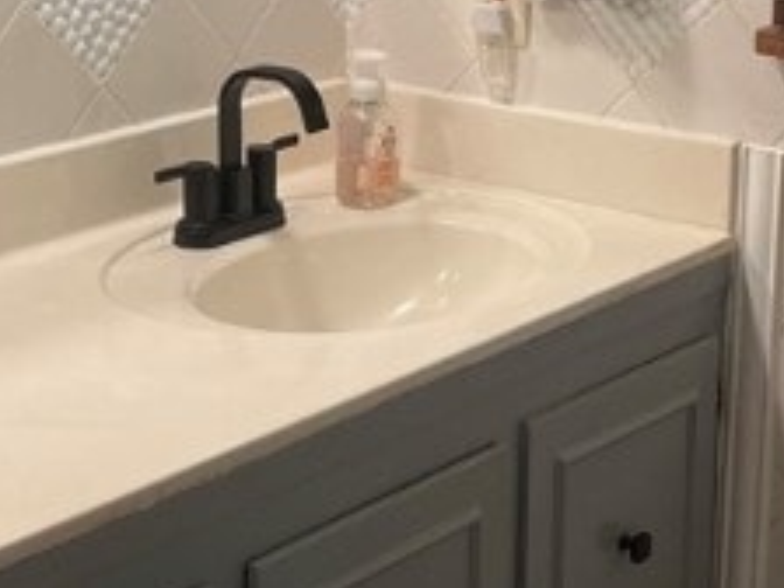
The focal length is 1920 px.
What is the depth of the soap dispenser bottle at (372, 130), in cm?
227.5
